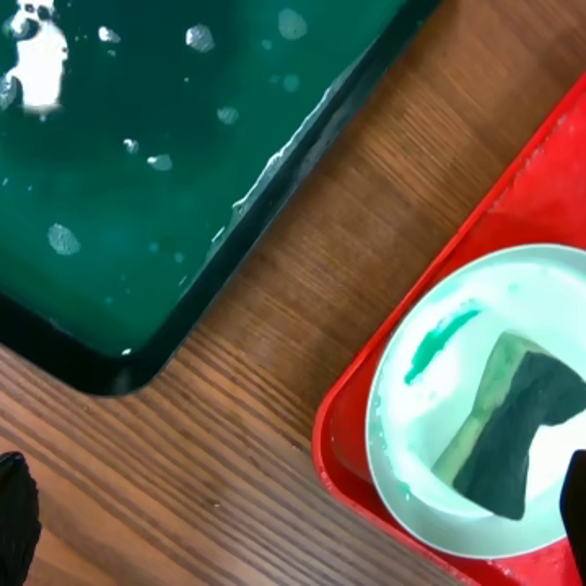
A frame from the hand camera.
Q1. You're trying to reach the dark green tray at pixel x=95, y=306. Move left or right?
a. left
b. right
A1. a. left

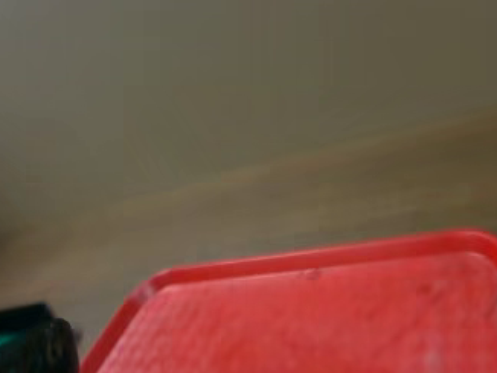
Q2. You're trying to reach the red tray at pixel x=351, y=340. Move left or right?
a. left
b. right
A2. b. right

